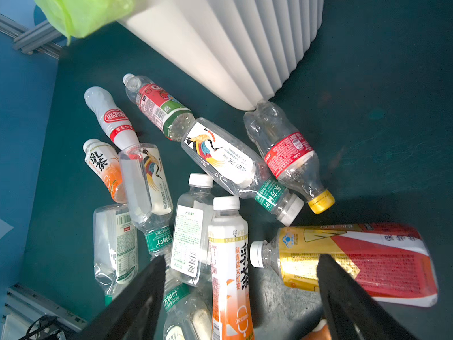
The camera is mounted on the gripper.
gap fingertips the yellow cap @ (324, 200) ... 0.171 m
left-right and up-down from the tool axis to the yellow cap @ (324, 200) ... 0.106 m to the right, 0.060 m down
